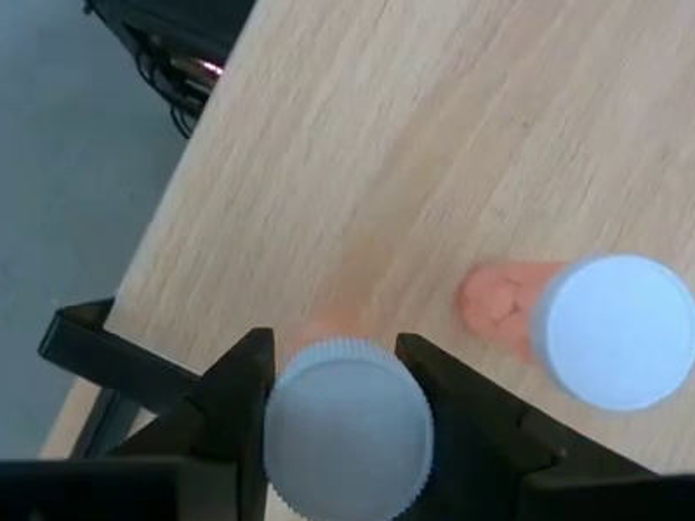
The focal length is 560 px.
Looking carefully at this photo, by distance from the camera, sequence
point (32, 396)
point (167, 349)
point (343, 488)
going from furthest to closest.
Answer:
1. point (32, 396)
2. point (167, 349)
3. point (343, 488)

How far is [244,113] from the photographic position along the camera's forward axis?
15.5 cm

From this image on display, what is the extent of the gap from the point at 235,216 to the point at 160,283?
2.8cm

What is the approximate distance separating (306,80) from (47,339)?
3.72 inches

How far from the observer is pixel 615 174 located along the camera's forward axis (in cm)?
15.8

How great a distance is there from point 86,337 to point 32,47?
1.09 m

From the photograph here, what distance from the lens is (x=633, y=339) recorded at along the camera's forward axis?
10.2 cm

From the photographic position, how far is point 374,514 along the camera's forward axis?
0.264 ft

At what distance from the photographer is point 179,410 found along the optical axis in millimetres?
70

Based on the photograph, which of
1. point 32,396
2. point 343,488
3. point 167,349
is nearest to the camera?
point 343,488

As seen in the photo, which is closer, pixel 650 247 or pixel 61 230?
pixel 650 247

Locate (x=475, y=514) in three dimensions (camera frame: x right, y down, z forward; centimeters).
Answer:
(1.5, 3.0, 6.8)

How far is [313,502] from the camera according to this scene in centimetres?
8.1

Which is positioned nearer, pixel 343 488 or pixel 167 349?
pixel 343 488

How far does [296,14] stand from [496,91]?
59mm

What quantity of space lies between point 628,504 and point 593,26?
150 mm

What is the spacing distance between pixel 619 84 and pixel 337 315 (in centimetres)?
9.8

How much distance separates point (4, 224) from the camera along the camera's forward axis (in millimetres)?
974

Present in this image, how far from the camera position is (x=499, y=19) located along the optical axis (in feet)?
0.52

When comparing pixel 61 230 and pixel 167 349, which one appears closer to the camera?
pixel 167 349

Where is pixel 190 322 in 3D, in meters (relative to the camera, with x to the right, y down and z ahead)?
(-0.044, 0.017, 0.153)

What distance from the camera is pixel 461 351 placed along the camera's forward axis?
0.16 meters

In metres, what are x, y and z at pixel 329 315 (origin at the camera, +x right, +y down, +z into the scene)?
(-0.005, 0.015, 0.154)
